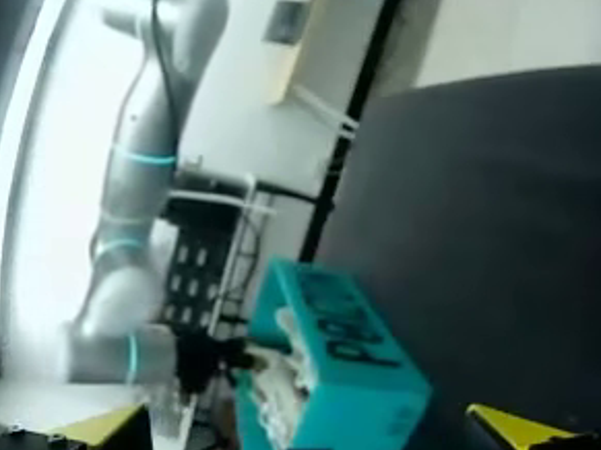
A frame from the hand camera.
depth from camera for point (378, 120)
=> Estimated at 91.9 cm.
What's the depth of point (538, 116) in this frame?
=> Maybe 44.3 cm.
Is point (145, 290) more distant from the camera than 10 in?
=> Yes.
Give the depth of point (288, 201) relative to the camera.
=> 334.6 cm, roughly.
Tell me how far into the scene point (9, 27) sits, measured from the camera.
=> Estimated at 235.4 cm.
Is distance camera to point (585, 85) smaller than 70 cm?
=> Yes.
